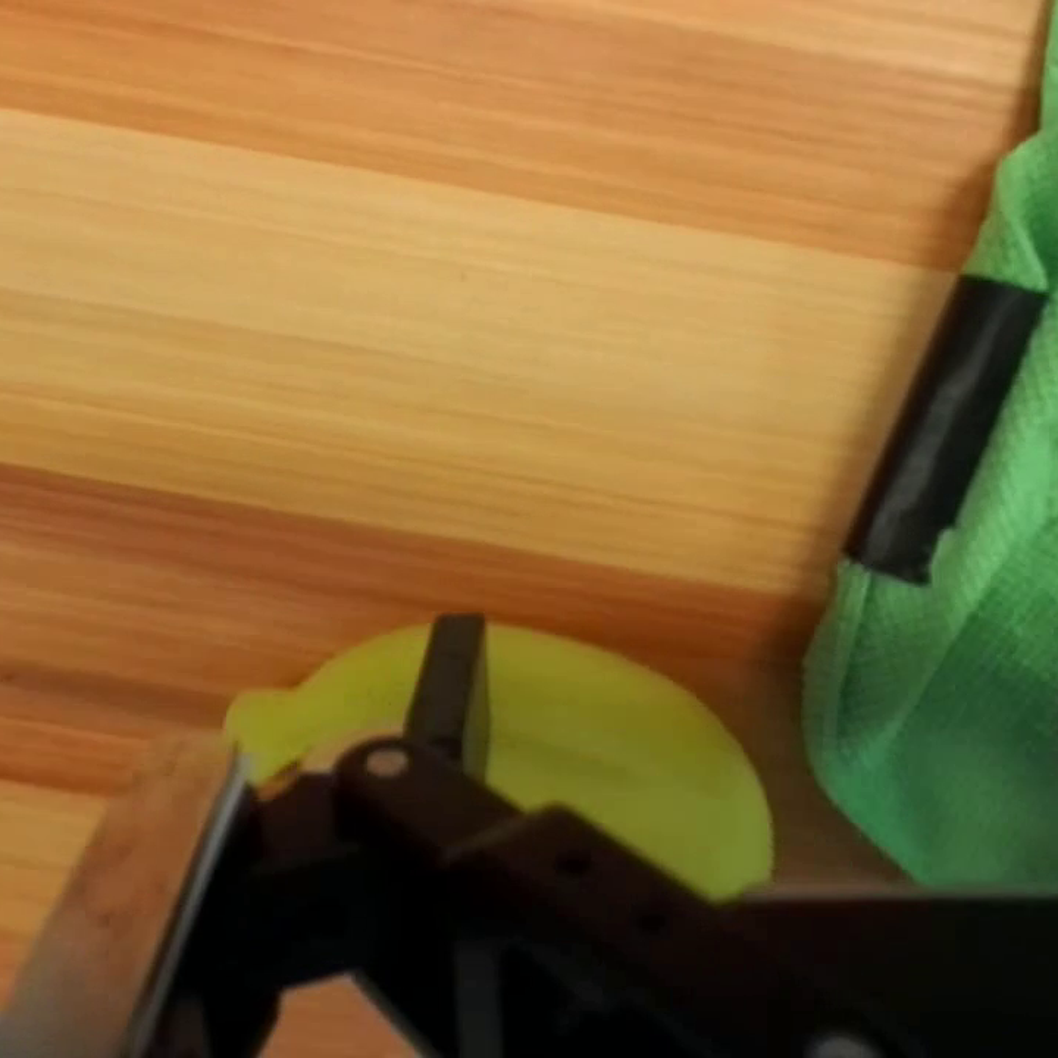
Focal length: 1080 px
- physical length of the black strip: 5 cm.
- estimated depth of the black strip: 18 cm.
